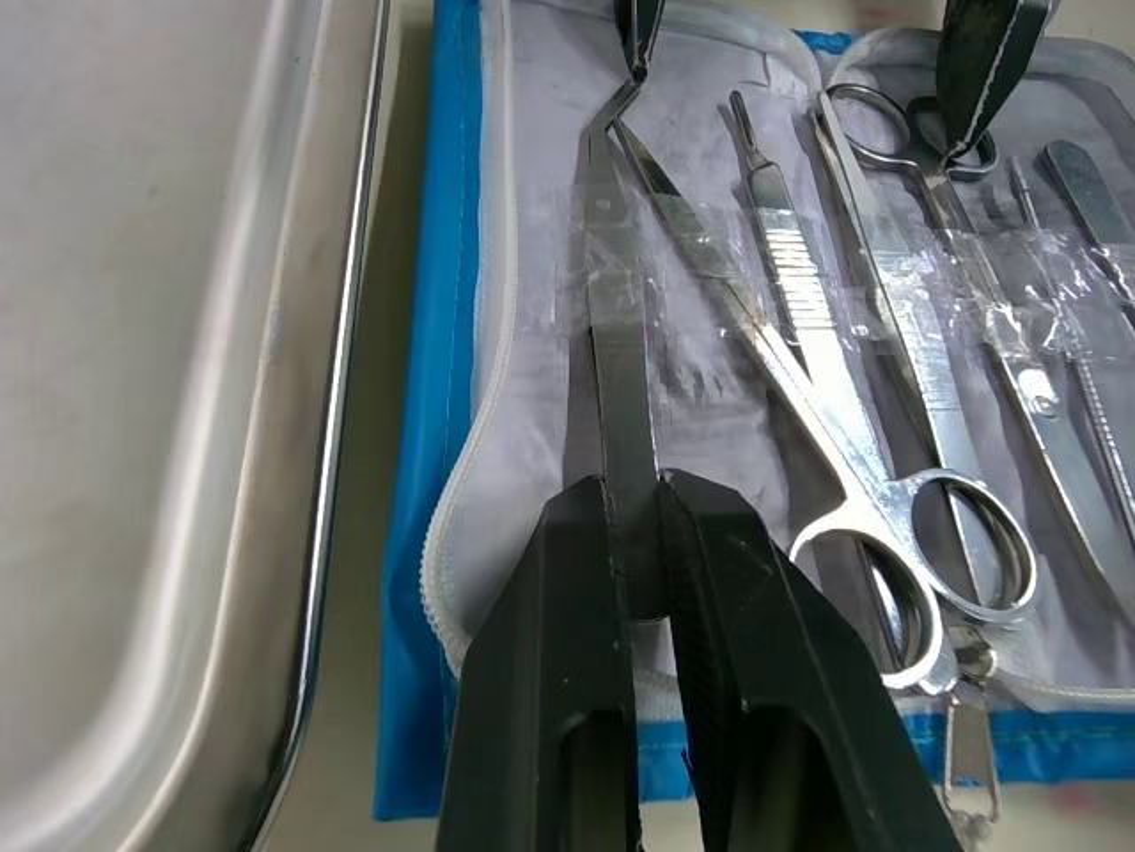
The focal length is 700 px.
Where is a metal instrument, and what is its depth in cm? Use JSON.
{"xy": [876, 513], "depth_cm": 11.6}
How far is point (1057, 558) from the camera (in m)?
0.124
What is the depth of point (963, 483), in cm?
12.2
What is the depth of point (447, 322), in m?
0.120
